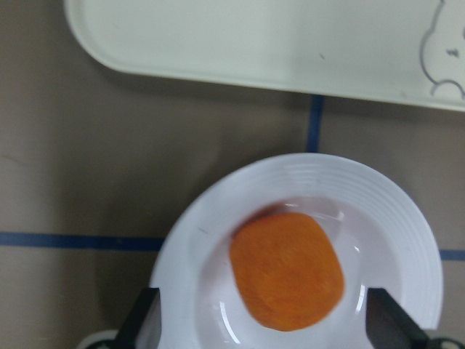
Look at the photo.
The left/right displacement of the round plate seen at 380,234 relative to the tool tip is 11 centimeters to the right.
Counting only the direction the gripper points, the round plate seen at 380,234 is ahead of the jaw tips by 11 centimeters.
